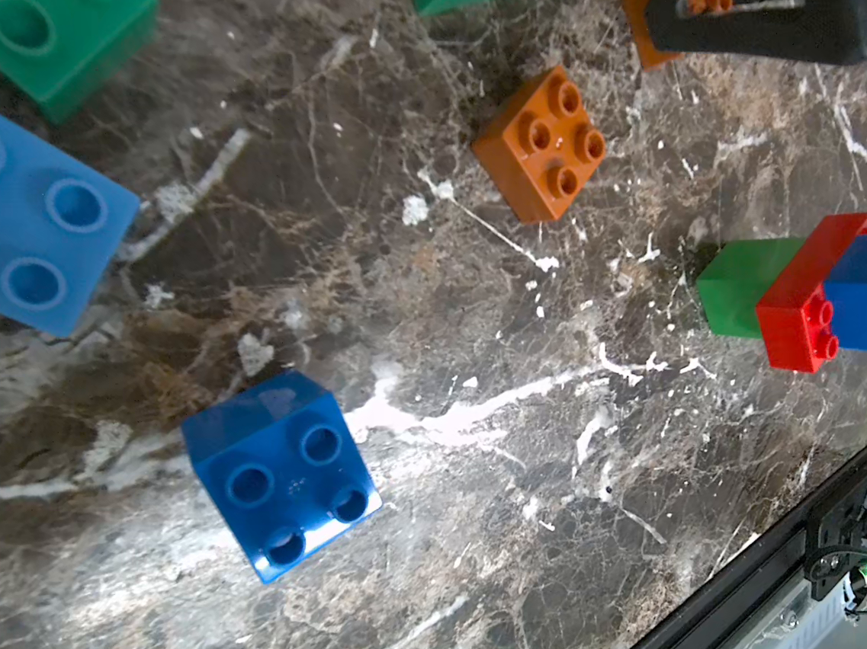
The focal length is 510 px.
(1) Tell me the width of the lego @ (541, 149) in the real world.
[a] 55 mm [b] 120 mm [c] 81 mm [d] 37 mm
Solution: [d]
